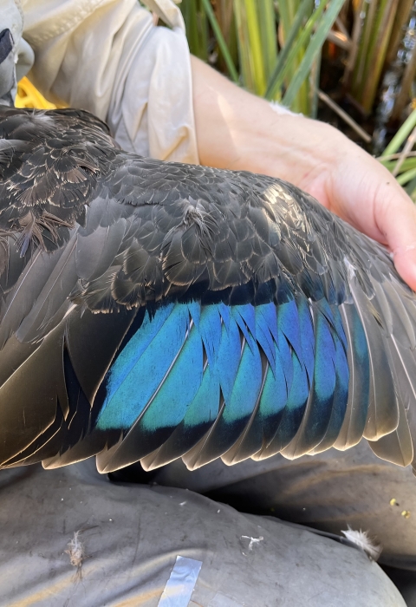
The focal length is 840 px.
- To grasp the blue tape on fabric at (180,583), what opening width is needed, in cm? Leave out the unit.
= 1.3
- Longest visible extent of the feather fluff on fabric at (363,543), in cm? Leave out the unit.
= 2.3
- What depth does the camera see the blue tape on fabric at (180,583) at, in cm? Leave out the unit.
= 41.9
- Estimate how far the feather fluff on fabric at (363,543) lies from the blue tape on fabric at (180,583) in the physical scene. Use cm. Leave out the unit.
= 11.5
